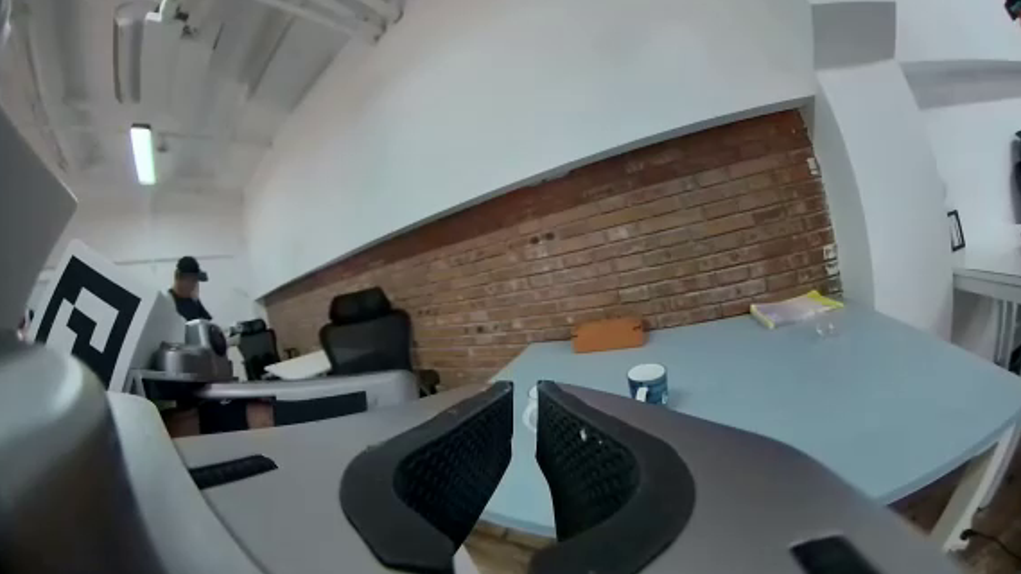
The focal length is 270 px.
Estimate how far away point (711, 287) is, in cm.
82.4
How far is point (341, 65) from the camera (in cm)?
160.8
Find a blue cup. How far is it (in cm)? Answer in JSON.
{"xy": [646, 381], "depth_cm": 45.5}
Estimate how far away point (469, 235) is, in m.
1.283
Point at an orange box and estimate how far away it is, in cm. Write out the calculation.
Pixel: (610, 332)
Endpoints: (573, 338), (643, 331)
Apparent size = sqrt((643 - 573)^2 + (338 - 331)^2) = 70 px
Physical size: about 23.2 cm
Distance from the camera = focal length * physical size / apparent size = 270 * 23.2 / 70 = 89.5 cm
